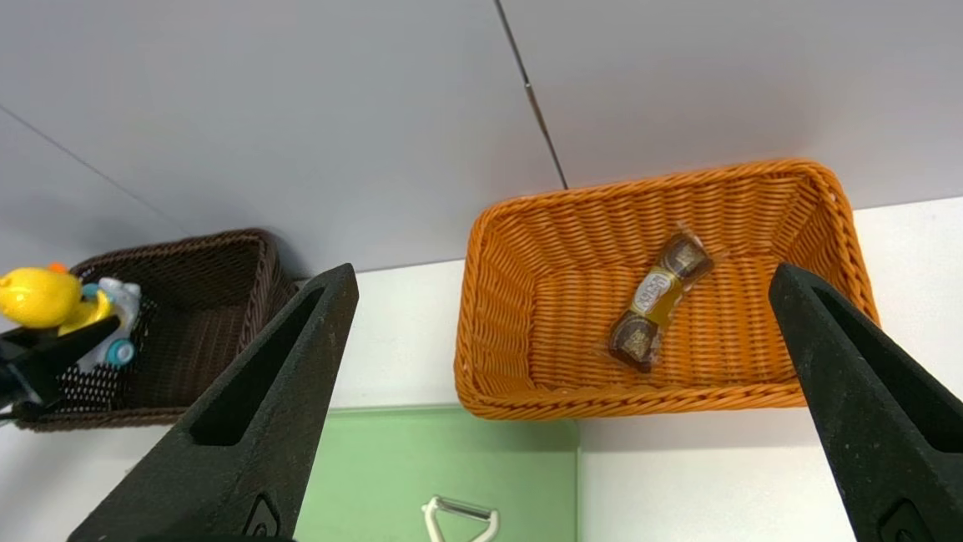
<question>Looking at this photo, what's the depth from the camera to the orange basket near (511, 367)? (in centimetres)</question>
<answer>47.1</answer>
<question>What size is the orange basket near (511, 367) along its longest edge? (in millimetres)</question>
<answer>296</answer>
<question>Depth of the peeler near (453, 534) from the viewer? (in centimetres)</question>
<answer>45.2</answer>
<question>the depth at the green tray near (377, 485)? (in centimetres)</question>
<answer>49.4</answer>
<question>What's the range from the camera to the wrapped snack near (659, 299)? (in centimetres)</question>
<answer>43.8</answer>
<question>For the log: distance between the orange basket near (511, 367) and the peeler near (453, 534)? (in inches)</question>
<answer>5.8</answer>
